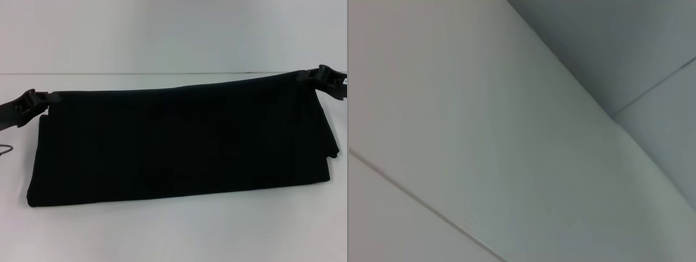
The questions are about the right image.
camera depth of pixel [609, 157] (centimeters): 82.1
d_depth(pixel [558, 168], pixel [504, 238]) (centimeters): 19.1
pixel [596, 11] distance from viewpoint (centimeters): 92.2
